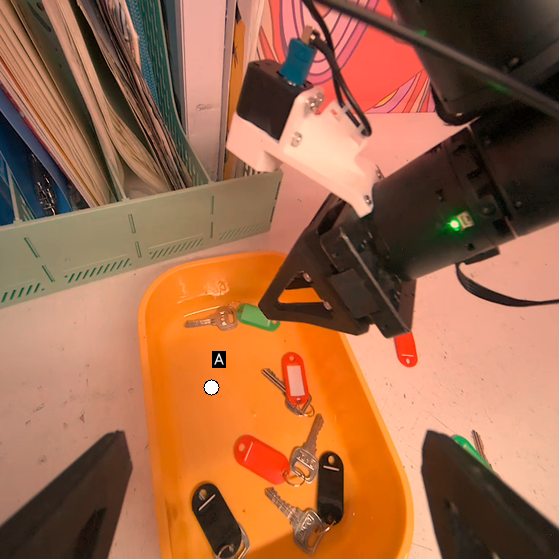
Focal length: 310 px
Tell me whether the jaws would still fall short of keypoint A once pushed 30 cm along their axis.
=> No
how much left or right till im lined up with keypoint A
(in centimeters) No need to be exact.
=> Left 6 cm
